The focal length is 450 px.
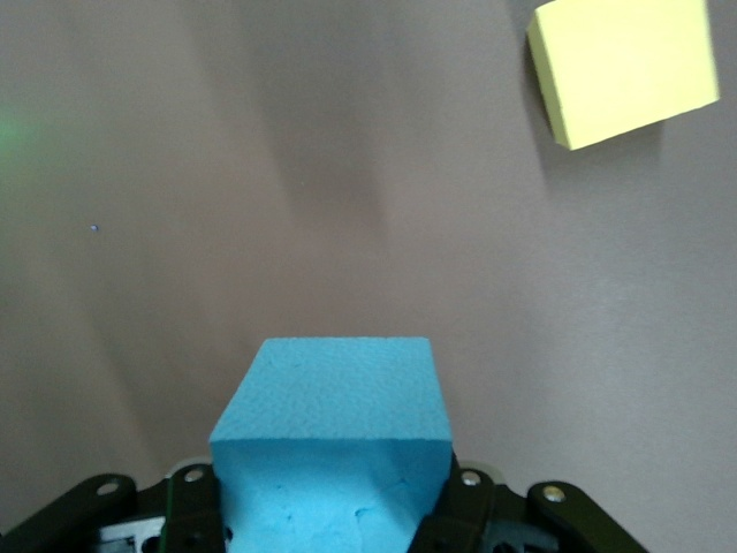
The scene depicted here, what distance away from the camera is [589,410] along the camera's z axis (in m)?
0.312

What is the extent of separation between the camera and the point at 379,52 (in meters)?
0.267

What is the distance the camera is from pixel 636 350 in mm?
290

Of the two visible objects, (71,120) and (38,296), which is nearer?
(71,120)

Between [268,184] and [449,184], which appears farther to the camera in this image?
[268,184]

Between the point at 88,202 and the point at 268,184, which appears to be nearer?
the point at 268,184

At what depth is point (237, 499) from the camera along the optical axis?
0.110 m

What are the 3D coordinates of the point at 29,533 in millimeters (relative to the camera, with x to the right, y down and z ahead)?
(-70, 51, 90)

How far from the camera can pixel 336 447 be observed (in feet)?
0.339

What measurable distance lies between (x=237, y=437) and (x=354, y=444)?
0.092 ft

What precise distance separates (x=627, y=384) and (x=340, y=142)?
0.823 ft

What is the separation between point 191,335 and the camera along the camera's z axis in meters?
0.378

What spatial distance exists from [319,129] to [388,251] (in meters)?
0.093

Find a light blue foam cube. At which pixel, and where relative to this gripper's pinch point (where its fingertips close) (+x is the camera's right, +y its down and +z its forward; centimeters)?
(334, 444), offset (0.2, -2.5, -6.1)

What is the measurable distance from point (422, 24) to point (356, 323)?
0.657 ft

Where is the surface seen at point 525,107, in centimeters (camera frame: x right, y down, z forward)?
(8.9, -10.1, 25.8)

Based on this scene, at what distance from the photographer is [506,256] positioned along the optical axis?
0.951 feet

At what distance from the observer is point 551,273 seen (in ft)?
0.940
